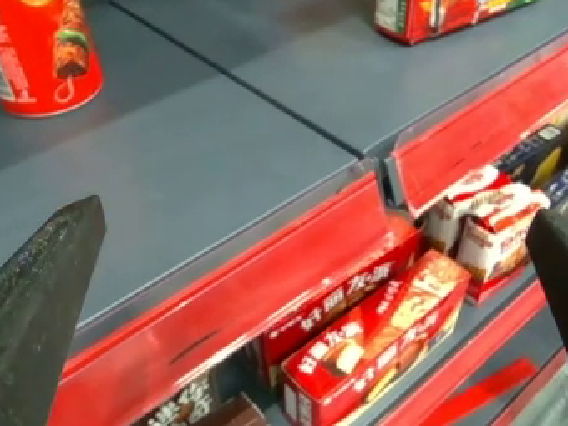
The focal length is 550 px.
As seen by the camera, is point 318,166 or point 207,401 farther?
point 207,401

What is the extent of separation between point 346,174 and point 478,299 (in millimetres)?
488

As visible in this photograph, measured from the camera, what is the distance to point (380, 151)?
30.8cm

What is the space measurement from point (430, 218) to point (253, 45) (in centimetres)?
39.9

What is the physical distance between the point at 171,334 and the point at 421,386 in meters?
0.478

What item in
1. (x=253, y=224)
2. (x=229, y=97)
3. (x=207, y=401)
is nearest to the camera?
(x=253, y=224)

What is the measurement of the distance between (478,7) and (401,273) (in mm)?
316

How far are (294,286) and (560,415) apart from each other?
1.047 m

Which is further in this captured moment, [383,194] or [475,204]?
[475,204]

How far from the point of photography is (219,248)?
0.253 metres

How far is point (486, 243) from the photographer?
651 mm

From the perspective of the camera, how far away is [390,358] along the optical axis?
0.588 m

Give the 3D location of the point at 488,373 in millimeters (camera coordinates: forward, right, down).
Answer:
(1041, 384, 304)

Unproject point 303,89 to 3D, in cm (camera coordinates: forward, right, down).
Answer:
(35.0, 1.1, -7.5)

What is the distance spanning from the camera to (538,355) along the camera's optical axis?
42.64 inches

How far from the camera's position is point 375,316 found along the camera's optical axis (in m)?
0.588

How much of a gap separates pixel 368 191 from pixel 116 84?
18.1 centimetres

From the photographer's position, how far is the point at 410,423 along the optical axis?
63.9 centimetres

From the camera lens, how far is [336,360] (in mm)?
552

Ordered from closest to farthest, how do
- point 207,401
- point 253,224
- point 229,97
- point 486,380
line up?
point 253,224 < point 229,97 < point 207,401 < point 486,380

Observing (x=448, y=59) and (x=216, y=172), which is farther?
(x=448, y=59)

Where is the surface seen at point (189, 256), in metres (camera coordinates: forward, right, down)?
(0.251, -0.043, 0.020)

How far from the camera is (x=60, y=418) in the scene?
0.705ft
